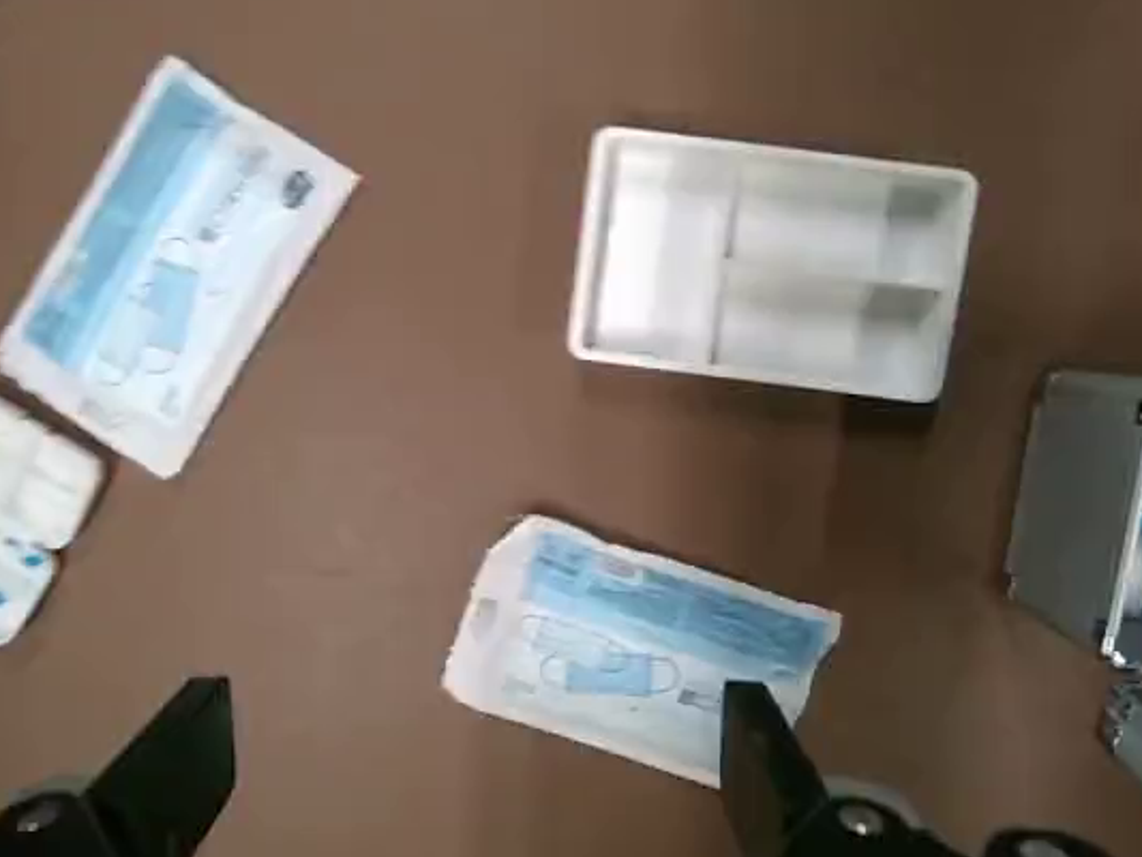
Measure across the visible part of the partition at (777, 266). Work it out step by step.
Actual size ≈ 24.1 cm
Edges: (580, 242), (960, 289)
Size in the image = √((960 − 580)² + (289 − 242)²) = 383 px
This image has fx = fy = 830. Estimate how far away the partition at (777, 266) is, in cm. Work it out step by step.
Depth = focal length × actual size ÷ size in the image = 830 × 24.1 ÷ 383 = 52.2 cm
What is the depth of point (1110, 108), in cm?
52.8
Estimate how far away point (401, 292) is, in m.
0.56
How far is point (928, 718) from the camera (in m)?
0.57
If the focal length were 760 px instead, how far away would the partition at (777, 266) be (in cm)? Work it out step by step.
Depth = focal length × actual size ÷ size in the image = 760 × 24.1 ÷ 383 = 47.8 cm
